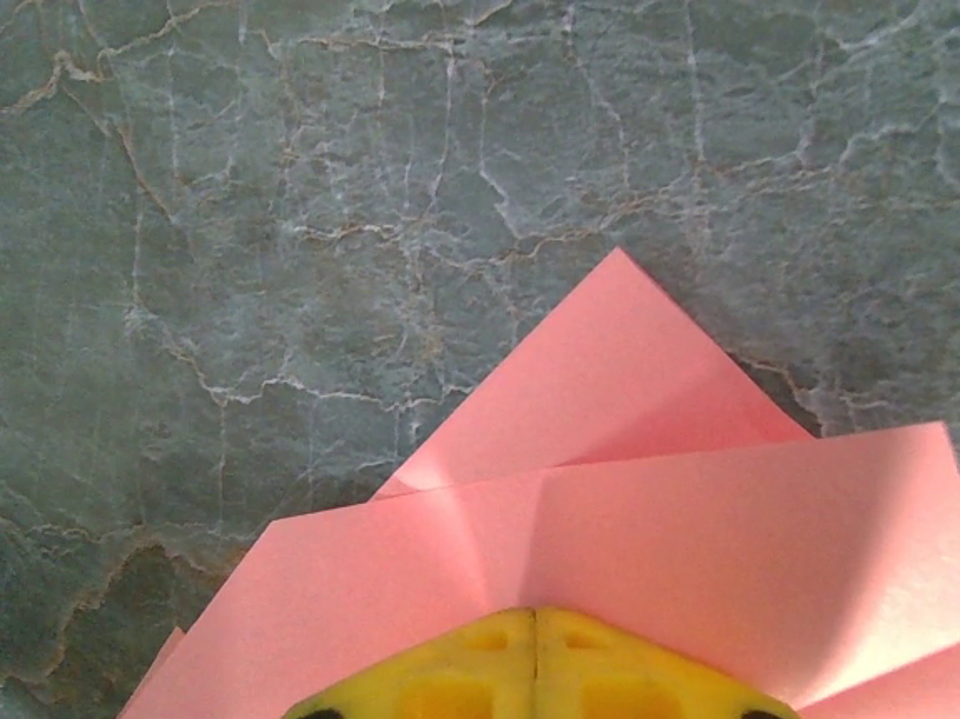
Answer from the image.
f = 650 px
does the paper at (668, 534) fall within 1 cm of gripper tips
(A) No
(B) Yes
(A)
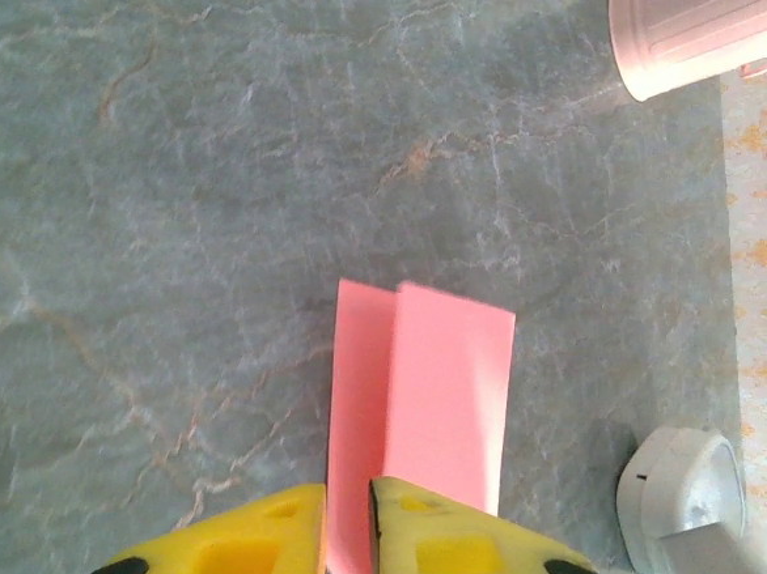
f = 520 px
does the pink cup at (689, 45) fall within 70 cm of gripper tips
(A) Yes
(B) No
(A)
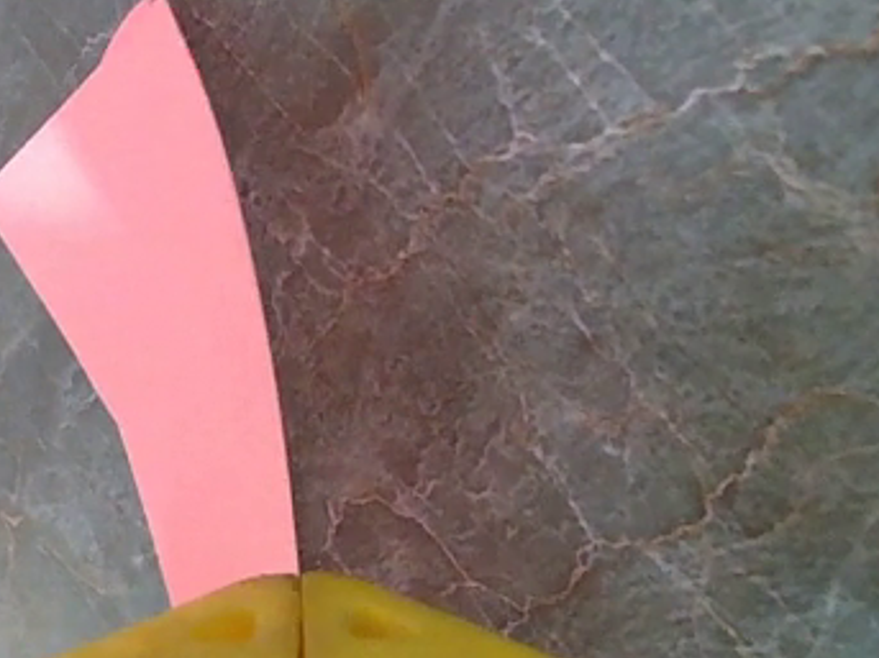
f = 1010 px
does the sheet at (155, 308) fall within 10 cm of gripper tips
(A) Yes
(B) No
(A)
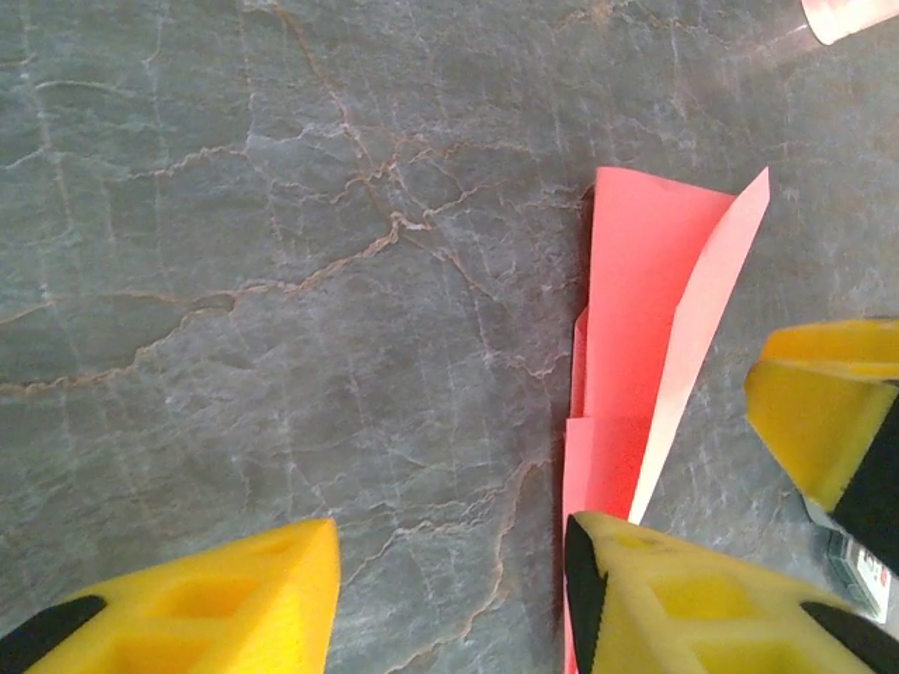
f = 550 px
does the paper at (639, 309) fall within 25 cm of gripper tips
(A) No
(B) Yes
(B)
